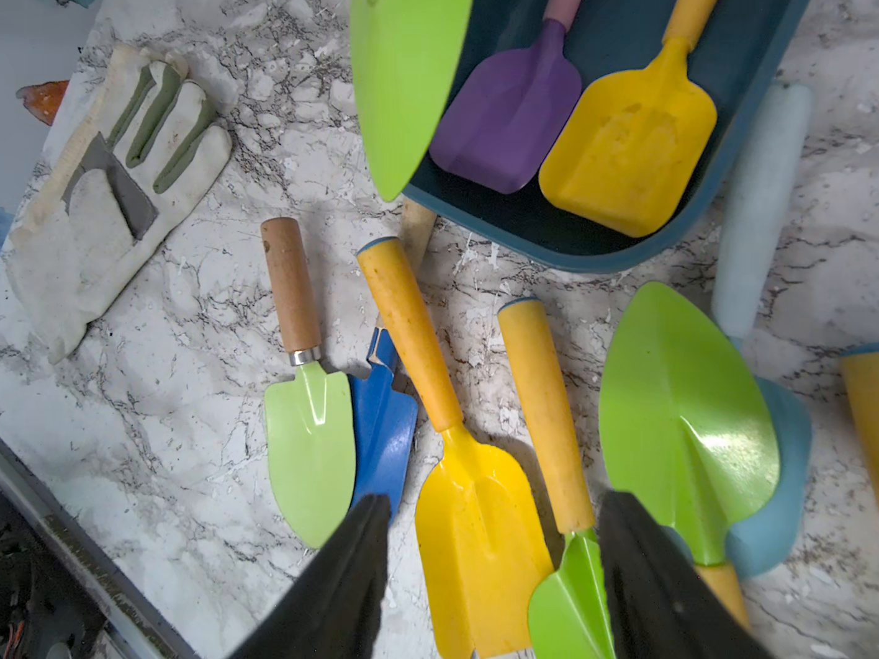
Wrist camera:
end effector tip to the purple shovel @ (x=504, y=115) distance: 209mm
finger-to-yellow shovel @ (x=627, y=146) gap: 186mm
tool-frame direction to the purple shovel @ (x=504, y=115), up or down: up
